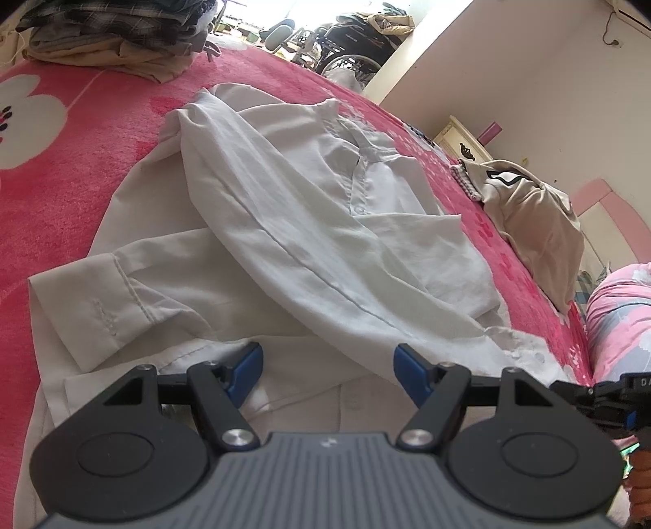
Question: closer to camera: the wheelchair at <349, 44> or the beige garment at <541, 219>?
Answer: The beige garment.

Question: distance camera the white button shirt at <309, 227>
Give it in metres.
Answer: 0.184 metres.

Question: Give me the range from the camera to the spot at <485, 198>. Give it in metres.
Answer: 0.699 metres.

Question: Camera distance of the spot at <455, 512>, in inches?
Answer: 1.4 inches.

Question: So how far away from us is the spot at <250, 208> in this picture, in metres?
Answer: 0.161 metres.

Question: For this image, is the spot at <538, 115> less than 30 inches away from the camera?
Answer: No.

